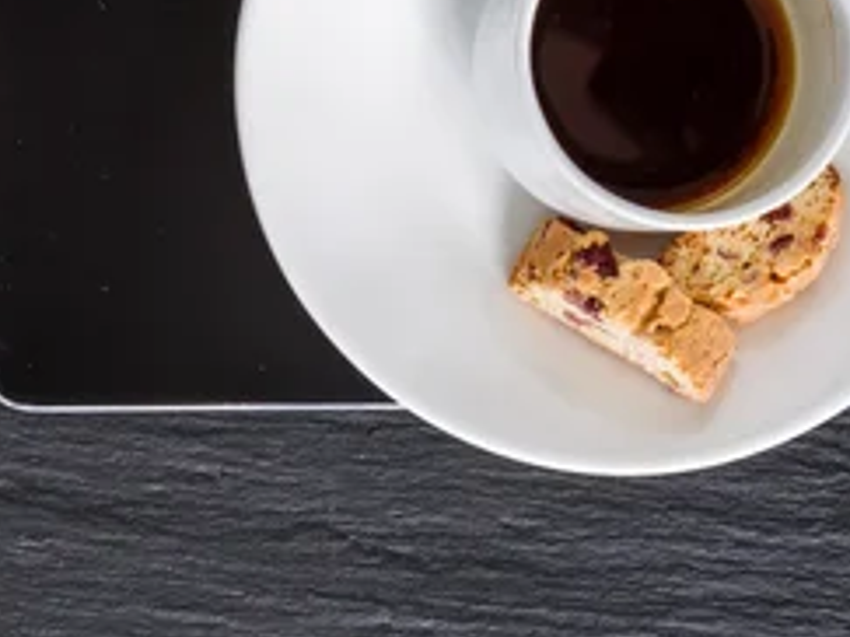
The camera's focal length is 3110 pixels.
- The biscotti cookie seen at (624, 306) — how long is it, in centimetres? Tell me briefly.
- Somewhere around 3.9 centimeters.
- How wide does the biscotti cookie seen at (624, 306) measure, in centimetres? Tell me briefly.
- About 1.6 centimeters, judging by the image.
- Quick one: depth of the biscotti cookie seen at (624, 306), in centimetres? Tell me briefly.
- 51.0 centimeters or so.
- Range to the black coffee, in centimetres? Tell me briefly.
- Looks like 53.2 centimeters.
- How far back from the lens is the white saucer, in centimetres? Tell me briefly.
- Depth: 52.0 centimeters.
